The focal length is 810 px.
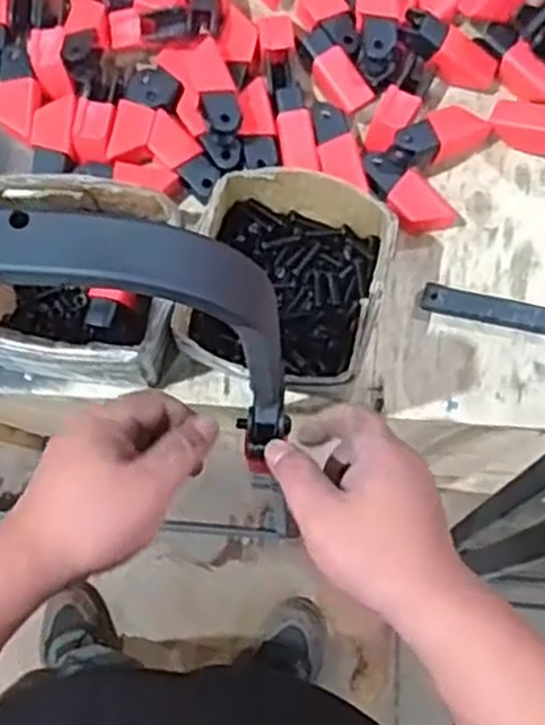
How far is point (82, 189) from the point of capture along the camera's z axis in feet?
2.008

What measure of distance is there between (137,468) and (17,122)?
14.97 inches

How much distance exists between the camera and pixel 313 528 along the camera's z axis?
0.435m

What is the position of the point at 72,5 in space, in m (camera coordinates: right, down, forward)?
(-0.171, -0.306, 0.697)

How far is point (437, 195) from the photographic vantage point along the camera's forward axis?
2.230 feet

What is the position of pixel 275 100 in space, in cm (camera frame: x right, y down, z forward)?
(0.2, -21.9, 68.0)

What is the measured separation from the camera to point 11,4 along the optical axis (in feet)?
2.315

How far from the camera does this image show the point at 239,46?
0.690 meters

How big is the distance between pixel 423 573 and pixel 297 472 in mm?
96

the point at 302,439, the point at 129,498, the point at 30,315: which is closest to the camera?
the point at 129,498

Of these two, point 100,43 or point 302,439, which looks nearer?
point 302,439

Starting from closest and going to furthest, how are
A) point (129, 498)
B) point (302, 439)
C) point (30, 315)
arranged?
1. point (129, 498)
2. point (302, 439)
3. point (30, 315)

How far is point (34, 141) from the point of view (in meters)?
0.674

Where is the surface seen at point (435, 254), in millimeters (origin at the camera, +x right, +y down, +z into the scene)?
(135, -90, 674)

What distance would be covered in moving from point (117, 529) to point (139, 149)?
368 millimetres

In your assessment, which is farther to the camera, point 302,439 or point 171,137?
point 171,137

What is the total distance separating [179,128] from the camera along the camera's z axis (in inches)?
26.64

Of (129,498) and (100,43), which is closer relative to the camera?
(129,498)

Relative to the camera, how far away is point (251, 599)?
4.422 ft

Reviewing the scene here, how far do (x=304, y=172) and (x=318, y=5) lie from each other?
0.188 metres

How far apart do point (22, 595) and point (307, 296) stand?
1.095 feet

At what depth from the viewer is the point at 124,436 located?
45.2 cm

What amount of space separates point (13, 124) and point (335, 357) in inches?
13.11
